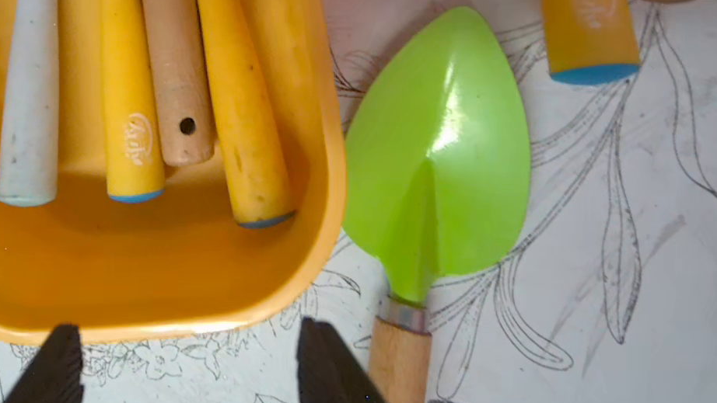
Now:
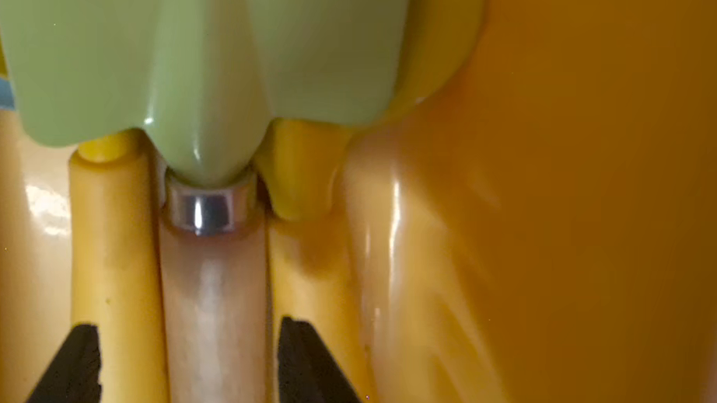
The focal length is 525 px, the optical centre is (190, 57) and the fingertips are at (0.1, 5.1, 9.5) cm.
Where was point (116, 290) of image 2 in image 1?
[119, 10]
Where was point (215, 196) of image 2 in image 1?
out of view
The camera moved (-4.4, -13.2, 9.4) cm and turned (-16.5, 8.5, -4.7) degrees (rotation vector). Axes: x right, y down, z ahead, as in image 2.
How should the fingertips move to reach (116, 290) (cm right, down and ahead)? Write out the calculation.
In image 1: (119, 10)
Lens distortion: small
Without the rotation = (119, 10) rotated by (16.5, -8.5, 4.7) degrees = (40, -165)
Disparity in y = -165 - 290 = -455 px
Pixels from centre = -165 - 57 = -222 px
Depth = (focal length × move down - pixels from centre × move ahead) / disparity = (525 × (-13.2) - (-222) × 9.4) / (-455) = (-6930 - (-2086.8)) / (-455) = -4843.2 / (-455) = 10.6 cm
Right of the camera ≈ -1.5 cm
Down from the camera ≈ 4.4 cm
Offset = (right, down, depth) - fingertips = (-1.5, 4.4, 10.6) - (0.1, 5.1, 9.5) = (-1.6, -0.7, 1.1) cm
Between the fingers? maybe
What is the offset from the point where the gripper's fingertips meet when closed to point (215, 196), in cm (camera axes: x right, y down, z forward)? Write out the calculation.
In image 1: out of view, so can't triangulate
Estimated depth ≈ 9.1 cm
Right of the camera ≈ 0.4 cm
Down from the camera ≈ 2.2 cm
Offset = (right, down, depth) - fingertips = (0.4, 2.2, 9.1) - (0.1, 5.1, 9.5) = (0.3, -2.9, -0.4) cm
Between the fingers? no
